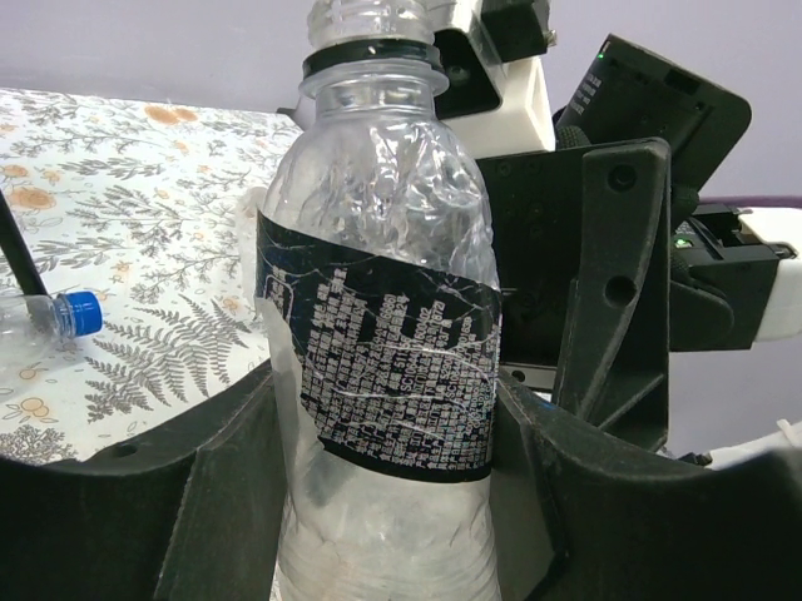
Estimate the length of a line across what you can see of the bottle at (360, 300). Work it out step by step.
Real span ≈ 5.0 cm
Edge pixels: (256, 300), (499, 300)
Apparent span = 499 - 256 = 243 px
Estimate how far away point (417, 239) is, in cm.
8.9
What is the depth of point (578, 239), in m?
0.169
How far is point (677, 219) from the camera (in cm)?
22.6
